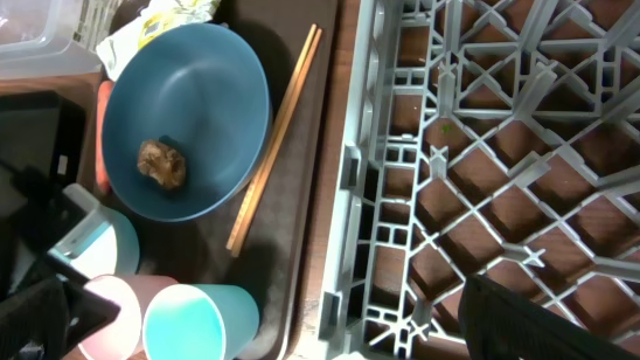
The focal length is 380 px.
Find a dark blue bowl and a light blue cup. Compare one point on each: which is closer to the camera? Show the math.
Dark blue bowl: at (189, 102), depth ≈ 42.6 cm
Light blue cup: at (202, 318), depth ≈ 34.2 cm
Compare the depths: 34.2 < 42.6
Closer to the camera: light blue cup
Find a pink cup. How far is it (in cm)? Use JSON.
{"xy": [113, 343], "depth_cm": 32.0}
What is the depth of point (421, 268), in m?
0.085
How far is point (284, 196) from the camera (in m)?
0.364
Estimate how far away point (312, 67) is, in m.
0.374
